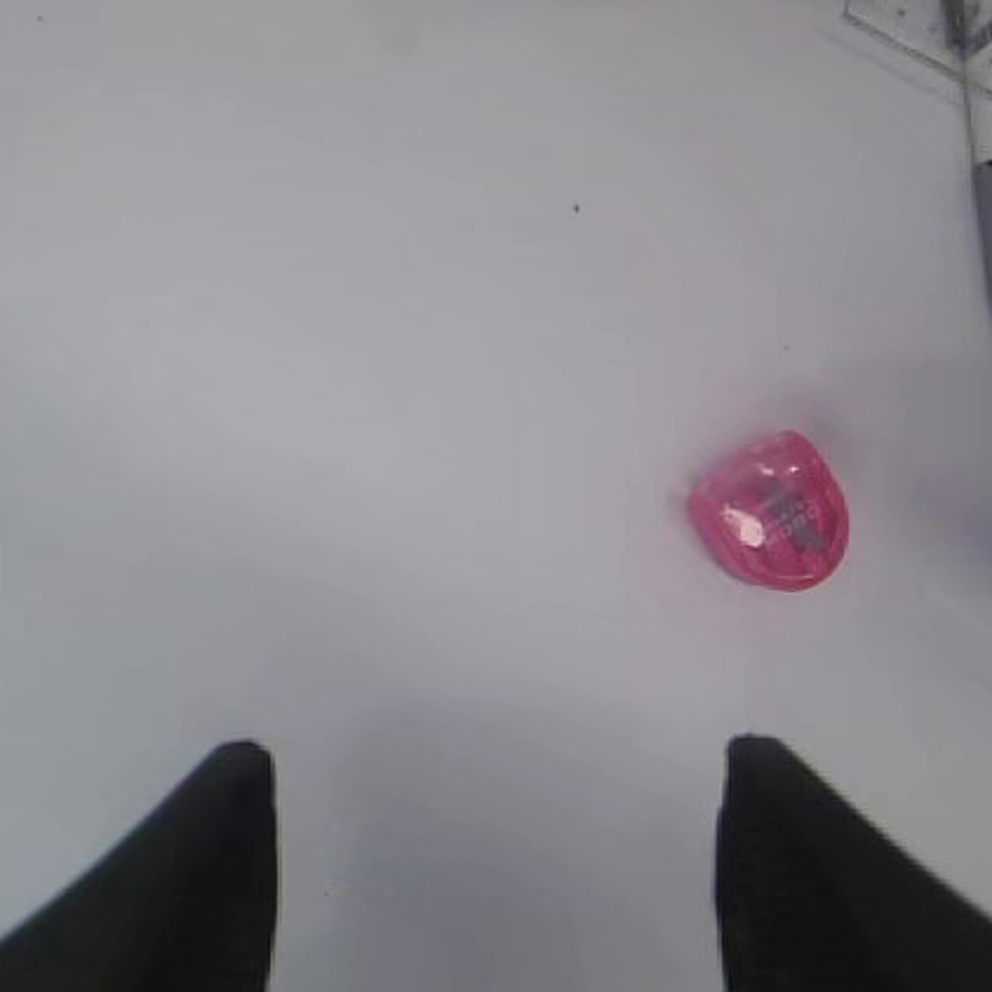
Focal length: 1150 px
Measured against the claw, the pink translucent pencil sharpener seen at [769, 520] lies right.
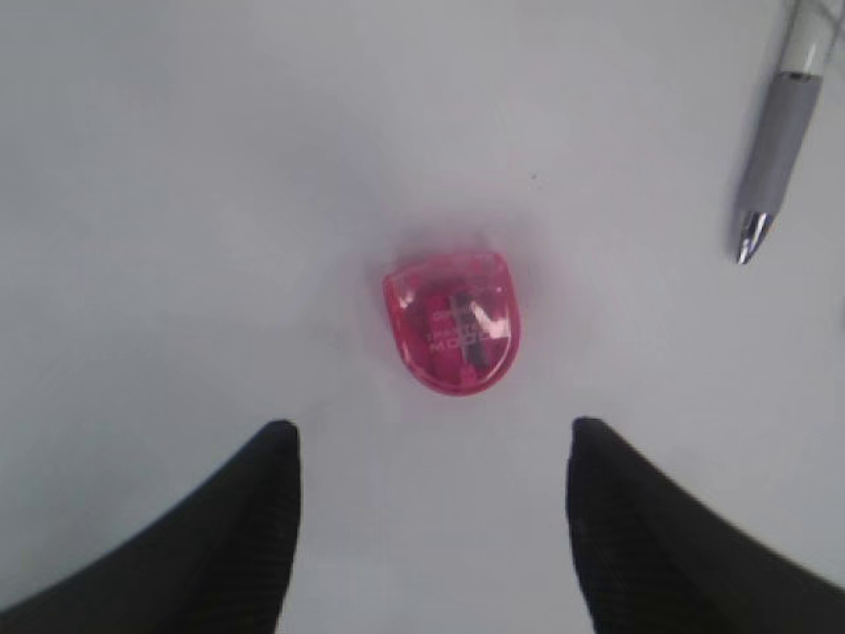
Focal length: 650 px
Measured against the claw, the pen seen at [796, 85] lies right.
